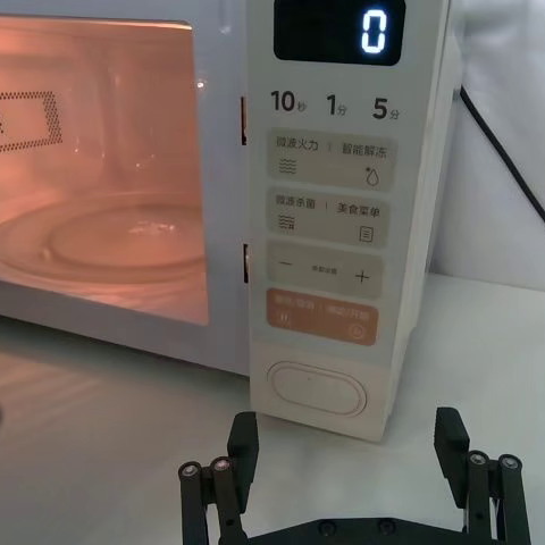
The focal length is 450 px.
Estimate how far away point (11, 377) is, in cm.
31.0
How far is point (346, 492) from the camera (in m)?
0.239
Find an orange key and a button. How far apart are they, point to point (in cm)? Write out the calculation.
Orange key: at (320, 321), depth ≈ 23.2 cm
Button: at (318, 390), depth ≈ 25.1 cm
Difference across the image ≈ 4.0 cm
Depth difference = 25.1 − 23.2 = 1.9 cm
Straight-line distance = √(difference across the image² + depth difference²) = √(4.0² + 1.9²) = 4.4 cm
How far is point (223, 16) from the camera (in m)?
0.187
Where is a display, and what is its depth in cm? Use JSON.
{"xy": [377, 32], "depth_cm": 17.3}
